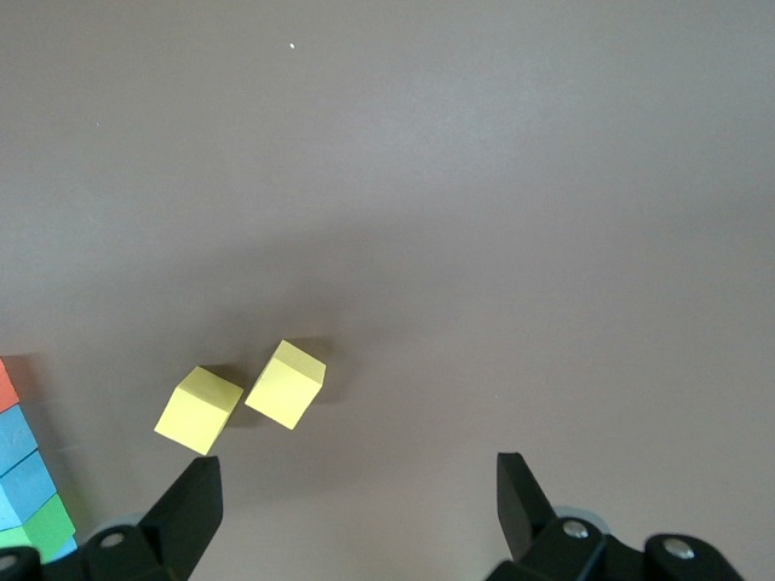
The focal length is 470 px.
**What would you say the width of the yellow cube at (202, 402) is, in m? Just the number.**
0.06

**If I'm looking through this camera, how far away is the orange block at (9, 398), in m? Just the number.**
0.55

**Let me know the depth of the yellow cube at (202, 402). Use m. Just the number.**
0.50

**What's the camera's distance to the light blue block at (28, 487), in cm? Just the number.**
55

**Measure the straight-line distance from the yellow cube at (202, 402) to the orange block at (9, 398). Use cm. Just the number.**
25

